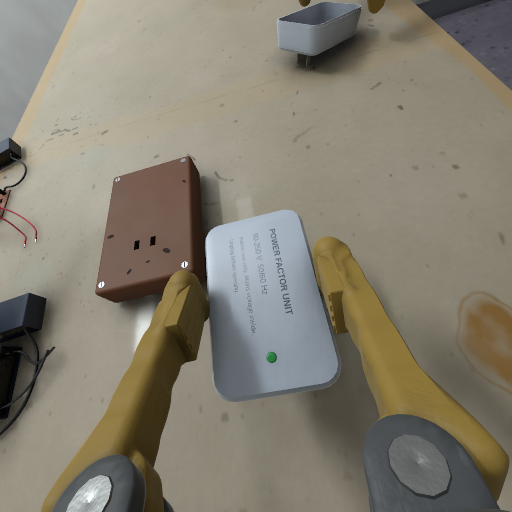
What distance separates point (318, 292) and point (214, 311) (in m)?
0.055

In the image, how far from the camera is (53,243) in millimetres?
282

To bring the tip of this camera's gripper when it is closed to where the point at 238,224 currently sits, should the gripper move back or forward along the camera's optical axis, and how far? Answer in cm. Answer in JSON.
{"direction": "forward", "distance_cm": 2.5}

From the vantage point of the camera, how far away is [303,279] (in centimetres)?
13.5

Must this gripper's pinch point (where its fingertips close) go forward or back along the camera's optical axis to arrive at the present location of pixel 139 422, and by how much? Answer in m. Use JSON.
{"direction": "back", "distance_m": 0.063}

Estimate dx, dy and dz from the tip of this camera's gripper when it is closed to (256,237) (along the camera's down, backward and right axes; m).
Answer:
(-0.023, -0.017, -0.001)

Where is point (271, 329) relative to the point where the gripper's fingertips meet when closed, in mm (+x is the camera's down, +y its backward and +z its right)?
(24, 8, 7)

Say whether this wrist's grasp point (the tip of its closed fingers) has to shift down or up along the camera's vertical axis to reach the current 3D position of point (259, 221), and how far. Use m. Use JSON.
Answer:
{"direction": "up", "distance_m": 0.033}

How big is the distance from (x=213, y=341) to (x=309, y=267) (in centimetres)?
6.2

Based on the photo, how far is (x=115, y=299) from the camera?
0.714ft

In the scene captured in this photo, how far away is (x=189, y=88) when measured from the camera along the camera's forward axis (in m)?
0.366

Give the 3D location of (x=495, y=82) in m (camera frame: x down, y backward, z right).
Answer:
(-0.167, -0.249, 0.230)

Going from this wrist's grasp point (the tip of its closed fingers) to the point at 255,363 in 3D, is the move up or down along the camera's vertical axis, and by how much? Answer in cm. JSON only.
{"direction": "down", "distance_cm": 3.8}

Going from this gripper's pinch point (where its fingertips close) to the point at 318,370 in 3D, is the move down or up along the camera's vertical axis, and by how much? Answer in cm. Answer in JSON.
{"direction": "down", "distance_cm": 3.8}

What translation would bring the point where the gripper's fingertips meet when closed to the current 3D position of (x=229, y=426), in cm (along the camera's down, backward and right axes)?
(9.8, -3.3, -1.8)

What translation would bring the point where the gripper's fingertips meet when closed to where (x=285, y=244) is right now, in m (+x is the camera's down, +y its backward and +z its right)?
(-0.019, -0.011, 0.016)

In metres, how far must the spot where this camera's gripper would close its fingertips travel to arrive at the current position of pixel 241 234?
0.034

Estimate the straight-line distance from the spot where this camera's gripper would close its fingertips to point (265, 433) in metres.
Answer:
0.102

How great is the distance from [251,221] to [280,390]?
0.093 meters

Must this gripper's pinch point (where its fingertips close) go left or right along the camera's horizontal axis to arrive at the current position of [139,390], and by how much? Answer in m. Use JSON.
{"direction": "left", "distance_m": 0.037}
